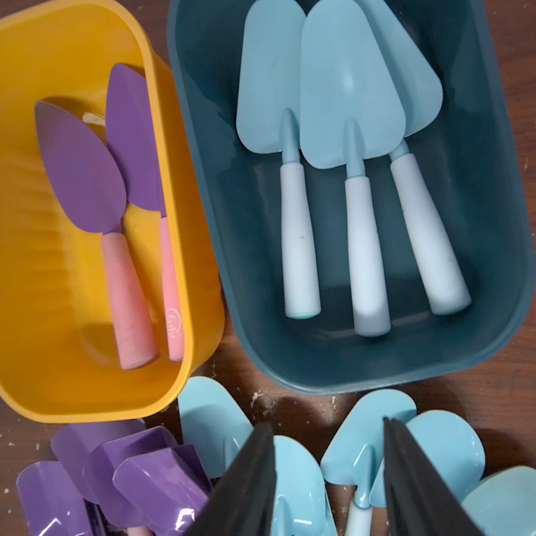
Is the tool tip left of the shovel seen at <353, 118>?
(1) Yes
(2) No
(1)
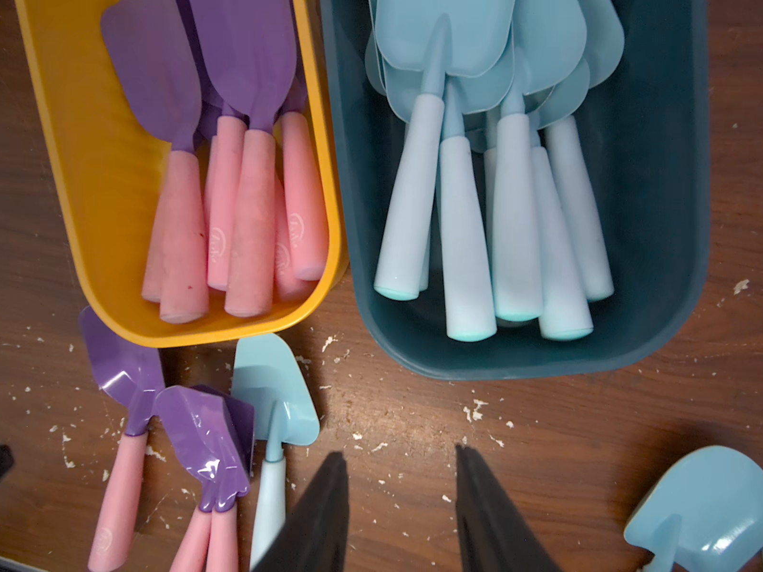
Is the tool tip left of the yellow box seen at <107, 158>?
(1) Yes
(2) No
(2)
